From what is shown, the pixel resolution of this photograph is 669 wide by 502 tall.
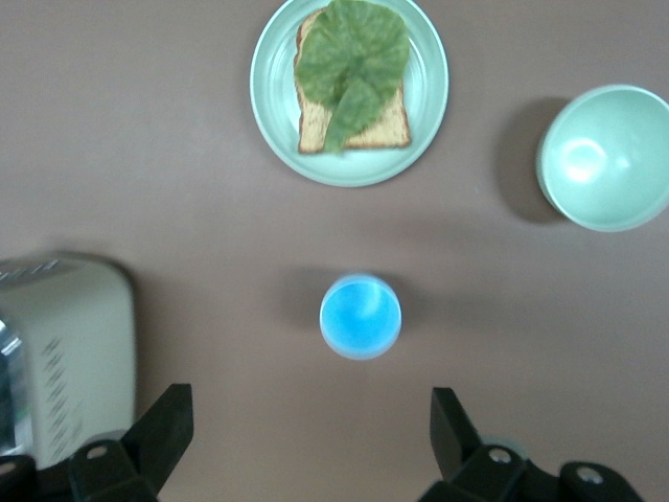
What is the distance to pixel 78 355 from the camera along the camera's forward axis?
36.1 cm

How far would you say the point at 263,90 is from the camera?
41.3 cm

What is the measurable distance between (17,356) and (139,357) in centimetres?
18.6

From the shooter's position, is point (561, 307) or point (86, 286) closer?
point (86, 286)

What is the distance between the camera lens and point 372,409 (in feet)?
1.60

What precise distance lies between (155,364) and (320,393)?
7.87 inches

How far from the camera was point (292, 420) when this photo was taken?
49.0 cm

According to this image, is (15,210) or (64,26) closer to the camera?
(64,26)

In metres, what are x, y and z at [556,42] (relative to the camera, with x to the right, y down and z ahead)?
(0.228, -0.222, 0.418)

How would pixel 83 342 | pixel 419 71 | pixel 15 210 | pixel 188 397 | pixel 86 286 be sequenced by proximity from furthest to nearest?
pixel 15 210, pixel 419 71, pixel 86 286, pixel 83 342, pixel 188 397

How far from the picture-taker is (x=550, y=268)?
457 mm

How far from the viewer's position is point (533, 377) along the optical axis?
47.8 cm

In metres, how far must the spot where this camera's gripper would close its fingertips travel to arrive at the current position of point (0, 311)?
0.28

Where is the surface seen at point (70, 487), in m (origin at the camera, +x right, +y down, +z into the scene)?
(-0.064, 0.056, 0.096)

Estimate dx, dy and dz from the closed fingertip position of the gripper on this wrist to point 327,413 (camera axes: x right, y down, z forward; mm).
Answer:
(-2, 129, 324)

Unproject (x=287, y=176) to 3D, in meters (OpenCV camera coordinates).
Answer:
(-0.054, -0.087, 0.443)

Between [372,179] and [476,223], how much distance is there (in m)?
0.13

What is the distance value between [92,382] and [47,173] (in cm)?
23.7

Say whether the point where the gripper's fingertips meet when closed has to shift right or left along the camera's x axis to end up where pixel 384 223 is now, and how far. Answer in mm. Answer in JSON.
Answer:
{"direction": "right", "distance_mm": 62}

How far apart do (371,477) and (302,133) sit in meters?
0.42

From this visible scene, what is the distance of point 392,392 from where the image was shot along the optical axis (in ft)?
1.58

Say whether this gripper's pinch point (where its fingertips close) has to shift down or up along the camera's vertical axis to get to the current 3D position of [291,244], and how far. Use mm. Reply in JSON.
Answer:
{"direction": "up", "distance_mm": 75}

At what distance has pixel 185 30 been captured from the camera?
16.51 inches

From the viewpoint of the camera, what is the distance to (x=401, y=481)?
50.2 cm

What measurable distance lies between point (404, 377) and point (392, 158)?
0.25 m

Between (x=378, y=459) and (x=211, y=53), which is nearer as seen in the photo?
(x=211, y=53)

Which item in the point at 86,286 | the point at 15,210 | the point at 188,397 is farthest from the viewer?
the point at 15,210
